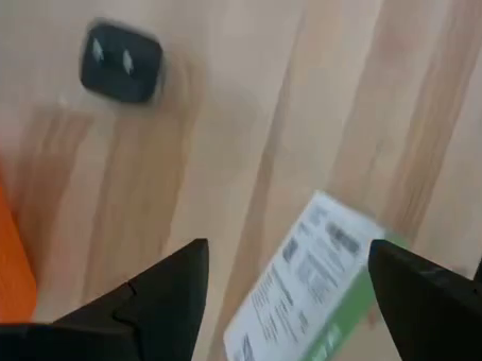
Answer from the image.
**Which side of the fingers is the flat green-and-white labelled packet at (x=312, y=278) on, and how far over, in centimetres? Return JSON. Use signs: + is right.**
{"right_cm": 1.6}

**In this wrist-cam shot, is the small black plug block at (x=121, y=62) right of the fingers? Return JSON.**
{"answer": false}

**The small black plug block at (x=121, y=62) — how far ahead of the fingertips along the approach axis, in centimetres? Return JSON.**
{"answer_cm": 9.6}

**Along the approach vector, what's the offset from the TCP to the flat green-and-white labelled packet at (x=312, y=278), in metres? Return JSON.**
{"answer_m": 0.053}

